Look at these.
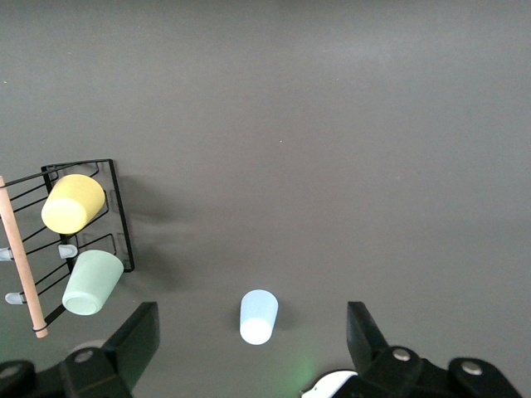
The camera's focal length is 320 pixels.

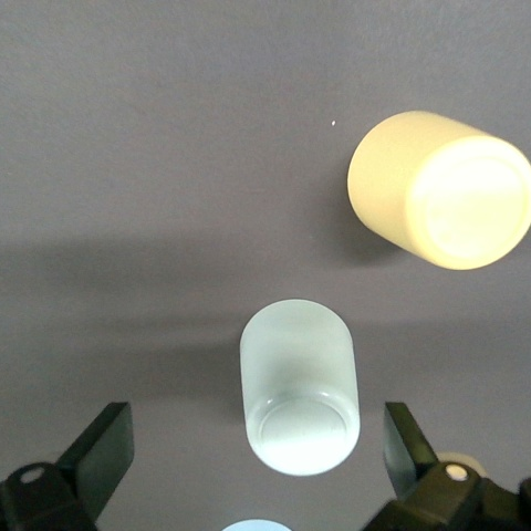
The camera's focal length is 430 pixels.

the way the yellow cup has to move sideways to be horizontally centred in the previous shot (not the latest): right.
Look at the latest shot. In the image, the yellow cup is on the right.
